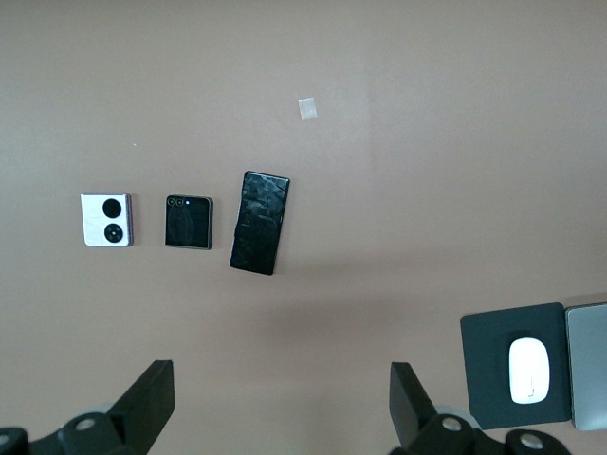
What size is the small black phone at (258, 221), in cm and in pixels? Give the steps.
True size ≈ 15.5 cm
Edge pixels: (250, 270), (267, 174)
Apparent size = √((267 - 250)² + (270 - 174)²) = 97 px
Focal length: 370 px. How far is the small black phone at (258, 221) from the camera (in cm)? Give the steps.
Distance = focal length × true size / apparent size = 370 × 15.5 / 97 = 59.1 cm
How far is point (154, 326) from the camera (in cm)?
62.3
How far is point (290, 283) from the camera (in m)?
0.60
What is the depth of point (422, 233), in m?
0.58
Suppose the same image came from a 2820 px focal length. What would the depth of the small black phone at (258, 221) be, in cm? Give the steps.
Distance = focal length × true size / apparent size = 2820 × 15.5 / 97 = 450.6 cm
